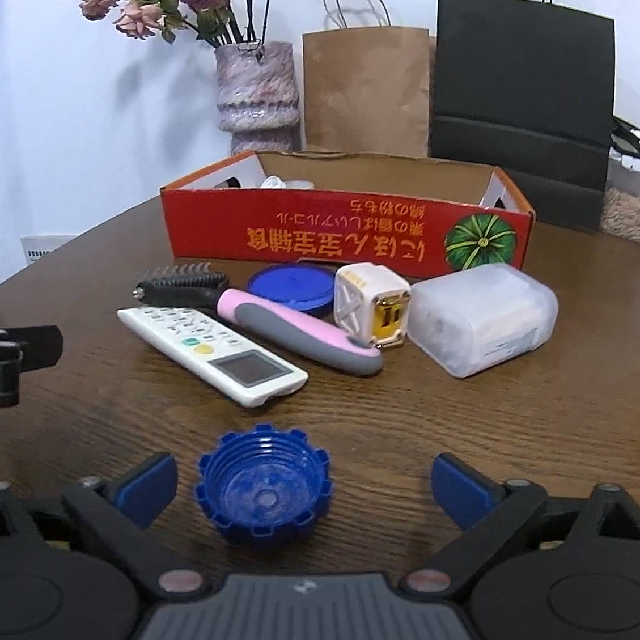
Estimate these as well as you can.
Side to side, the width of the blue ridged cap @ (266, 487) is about 5.1 centimeters.
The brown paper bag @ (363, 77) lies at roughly 52.2 centimeters from the camera.
